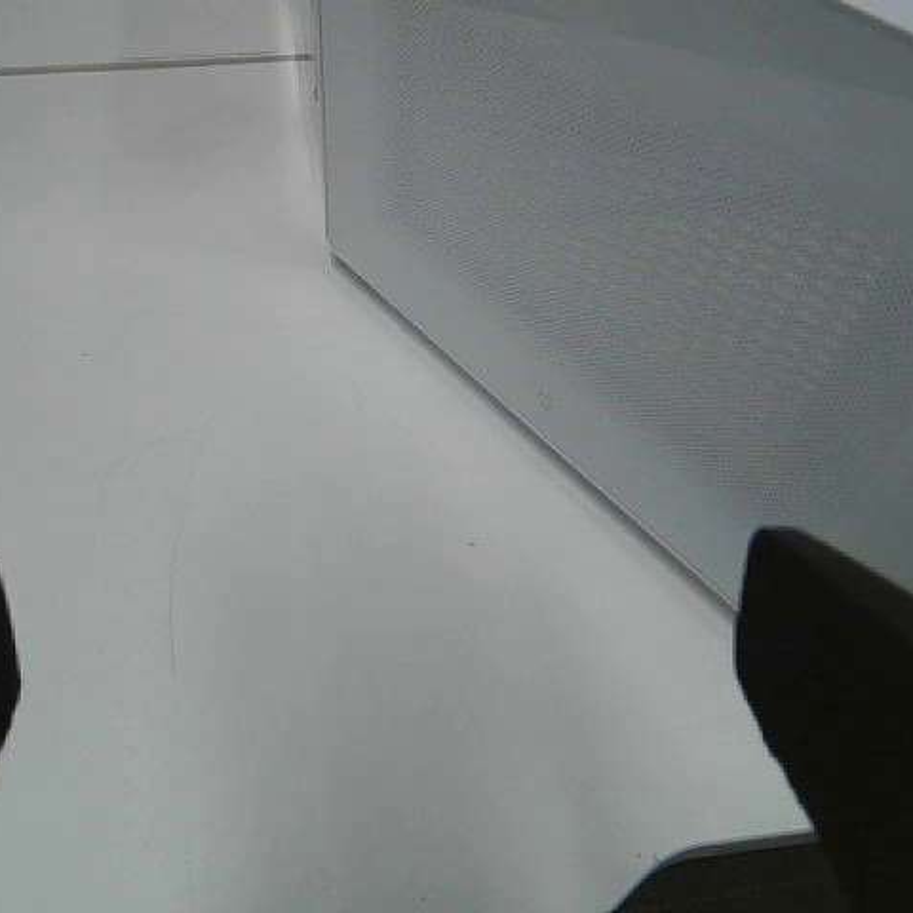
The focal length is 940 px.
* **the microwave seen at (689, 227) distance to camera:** 32 centimeters.
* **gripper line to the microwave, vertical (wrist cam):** Up 2 centimeters.
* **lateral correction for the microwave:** Right 11 centimeters.
